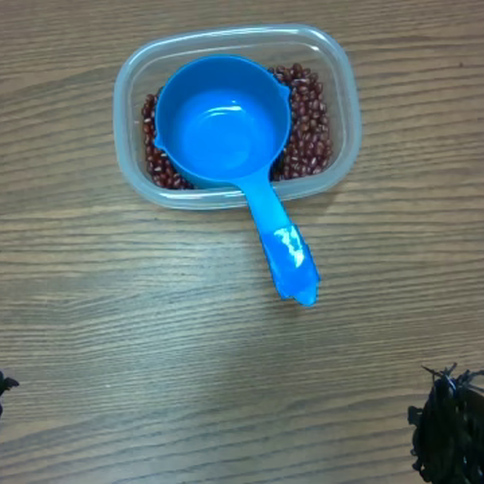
> How far is the container at (x=270, y=45) displaced sideways from the gripper fingers, in inches? Digits only. Count right as positive.
1.4
> Relative to the gripper's current aim, how far over and up or down is the blue scoop, in inches? Digits only. Positive means right and down.
[0.2, -0.9]
> What vertical offset, in the gripper frame, lies between the container at (x=270, y=45) and the gripper's approach axis, in inches? Digits only. Use signs: + is down.
-2.7
